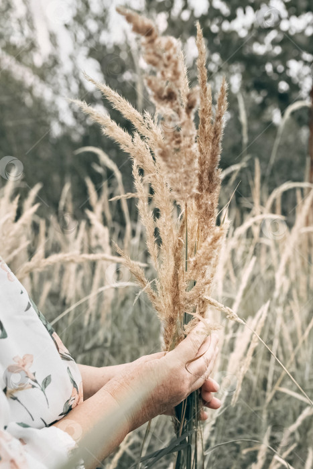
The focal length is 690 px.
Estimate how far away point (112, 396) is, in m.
0.96
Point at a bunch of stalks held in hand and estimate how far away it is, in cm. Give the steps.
Location: (174, 192)
Edge pixels: (151, 21), (191, 467)
Span in the image = √((191 - 151)² + (467 - 21)²) = 448 px
Physical span ≈ 62.0 cm
Distance = focal length × physical span / span in the image = 690 × 62.0 / 448 = 95.5 cm
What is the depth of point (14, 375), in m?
0.94
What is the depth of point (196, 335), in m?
0.99
